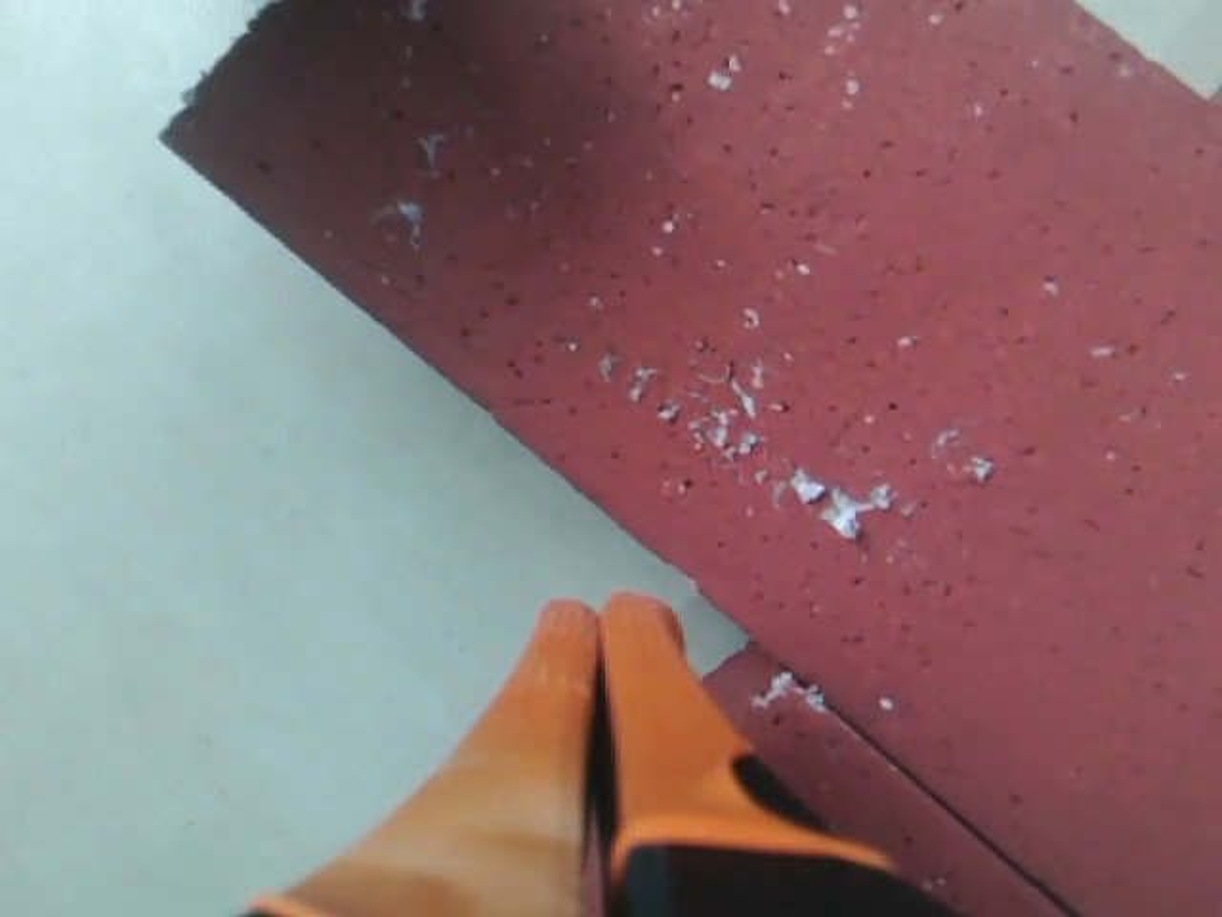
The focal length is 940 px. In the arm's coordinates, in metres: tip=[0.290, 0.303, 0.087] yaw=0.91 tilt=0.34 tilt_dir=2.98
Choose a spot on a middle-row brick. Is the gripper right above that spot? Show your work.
Middle-row brick: at (858, 346)
Going straight down, the gripper lands at: (640, 585)
Error right in the image: about 0.036 m
Error up in the image: about 0.043 m
Image right, in the arm's axes = (cos(yaw), sin(yaw)) = (cos(0.91), sin(0.91)) = (0.614, 0.790)
Image up, in the arm's axes = (-sin(yaw), cos(yaw)) = (-0.790, 0.614)
Move = error right * image right + error up * image up = 0.036 * (0.614, 0.790) + 0.043 * (-0.790, 0.614) = (-0.012, 0.055) m
Target = tip + move = (0.290, 0.303) + (-0.012, 0.055) = (0.278, 0.358) m
Length of the move = sqrt((-0.012)^2 + 0.055^2) = 0.056 m
Lined up (within 0.02 m)? 0.056 >= 0.02, so no
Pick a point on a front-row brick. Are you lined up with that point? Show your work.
Front-row brick: at (842, 805)
Going straight down, the gripper lands at: (640, 585)
Error right in the image: about 0.035 m
Error up in the image: about -0.036 m
Image right, in the arm's axes = (cos(yaw), sin(yaw)) = (cos(0.91), sin(0.91)) = (0.614, 0.790)
Image up, in the arm's axes = (-sin(yaw), cos(yaw)) = (-0.790, 0.614)
Move = error right * image right + error up * image up = 0.035 * (0.614, 0.790) + (-0.036) * (-0.790, 0.614) = (0.050, 0.006) m
Target = tip + move = (0.290, 0.303) + (0.050, 0.006) = (0.340, 0.309) m
Length of the move = sqrt(0.050^2 + 0.006^2) = 0.050 m
Lined up (within 0.02 m)? 0.050 >= 0.02, so no
